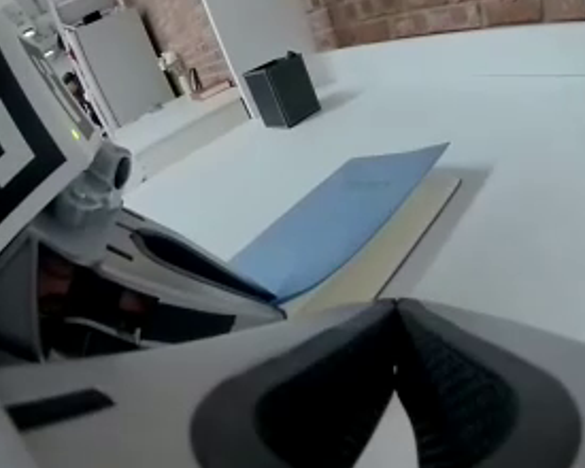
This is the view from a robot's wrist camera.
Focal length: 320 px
Estimate the true distance between the point at (496, 258) and the point at (356, 326). Measure in centimeters.
=> ~15.7 cm.
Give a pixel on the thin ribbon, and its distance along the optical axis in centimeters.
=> Thin ribbon not found.
i need the depth for the point at (203, 347)
Measure in centimeters.
=> ~8.3 cm.
